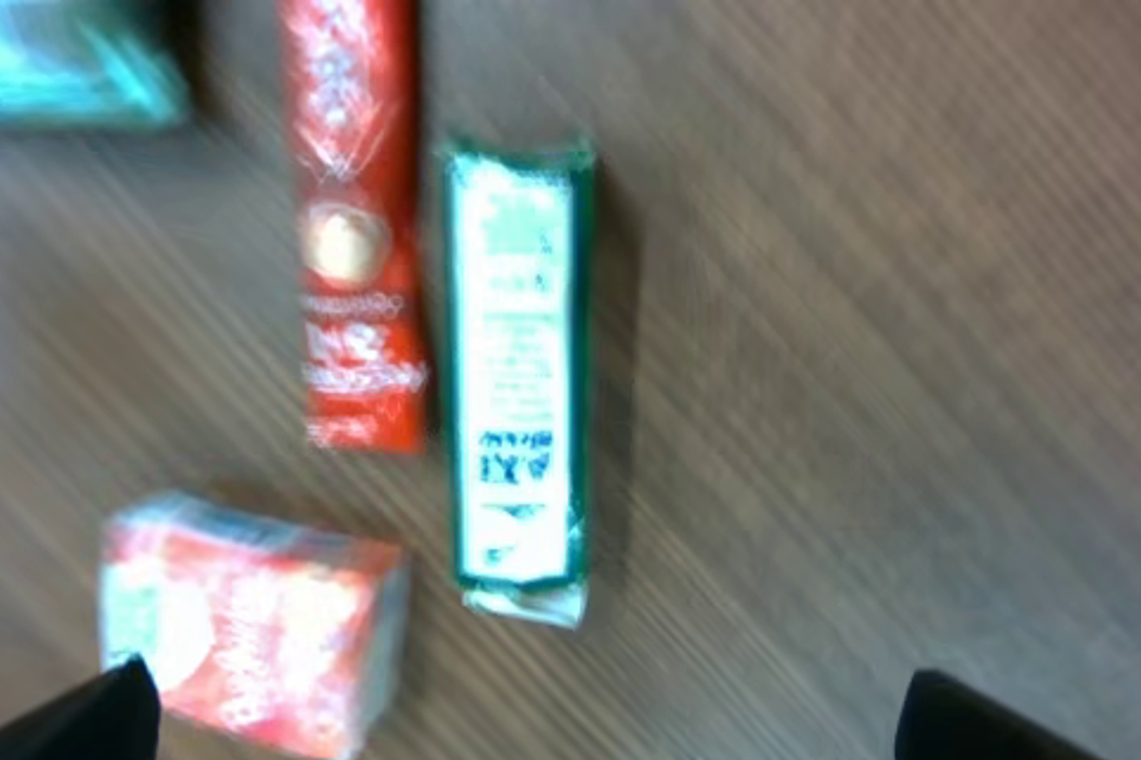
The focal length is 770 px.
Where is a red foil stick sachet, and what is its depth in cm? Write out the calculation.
Position in the image: (349, 36)
Endpoints: (301, 229), (414, 221)
Size in pixels = √((414 − 301)² + (229 − 221)²) = 113 px
Real size ≈ 2.7 cm
Depth = focal length × real size ÷ size in pixels = 770 × 2.7 ÷ 113 = 18.4 cm
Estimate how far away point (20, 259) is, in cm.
21.9
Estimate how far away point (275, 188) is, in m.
0.20
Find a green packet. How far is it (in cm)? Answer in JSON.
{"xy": [517, 192], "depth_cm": 15.2}
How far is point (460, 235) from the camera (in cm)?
15.6
